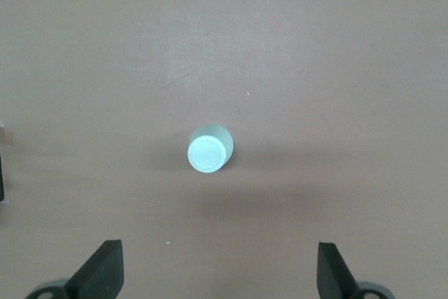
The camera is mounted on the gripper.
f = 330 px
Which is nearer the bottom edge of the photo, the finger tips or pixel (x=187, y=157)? the finger tips
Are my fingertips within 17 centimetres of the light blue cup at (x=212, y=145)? no
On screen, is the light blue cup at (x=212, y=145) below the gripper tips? no
